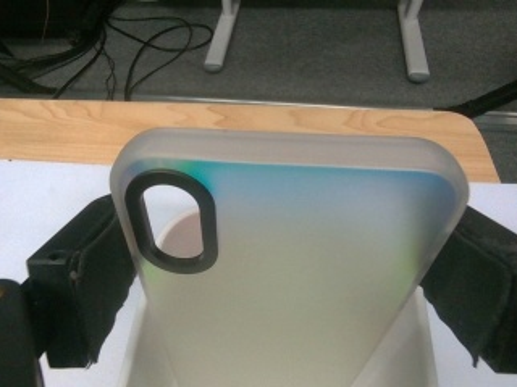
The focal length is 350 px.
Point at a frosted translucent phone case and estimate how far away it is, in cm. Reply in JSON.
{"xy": [332, 210], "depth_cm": 6.8}
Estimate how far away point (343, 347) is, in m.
0.097
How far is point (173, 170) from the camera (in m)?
0.064
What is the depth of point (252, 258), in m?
0.077
